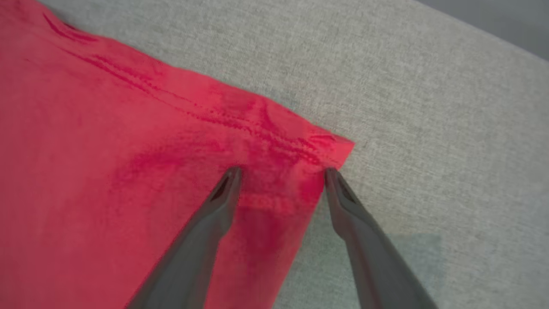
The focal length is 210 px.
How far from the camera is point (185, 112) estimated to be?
0.110 m

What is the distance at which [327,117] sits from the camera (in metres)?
0.112

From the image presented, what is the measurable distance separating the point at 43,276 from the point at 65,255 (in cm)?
1.6

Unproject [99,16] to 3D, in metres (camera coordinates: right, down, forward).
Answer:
(-0.095, -0.075, 0.111)

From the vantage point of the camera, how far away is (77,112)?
0.106 m

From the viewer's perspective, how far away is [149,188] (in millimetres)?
106

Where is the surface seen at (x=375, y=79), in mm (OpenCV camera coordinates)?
(57, -41, 115)

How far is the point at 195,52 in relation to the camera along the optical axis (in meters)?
0.112

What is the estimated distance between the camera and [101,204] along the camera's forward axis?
0.103m

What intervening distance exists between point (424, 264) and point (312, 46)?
13.5cm

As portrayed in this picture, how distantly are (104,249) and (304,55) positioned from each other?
0.472 ft

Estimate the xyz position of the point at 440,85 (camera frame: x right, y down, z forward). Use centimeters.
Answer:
(9.7, -4.0, 11.8)

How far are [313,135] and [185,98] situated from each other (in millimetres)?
70

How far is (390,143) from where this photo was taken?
11.3 cm

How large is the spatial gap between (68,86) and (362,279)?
160mm

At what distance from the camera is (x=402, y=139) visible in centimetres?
11.3

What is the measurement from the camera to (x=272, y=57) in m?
0.114
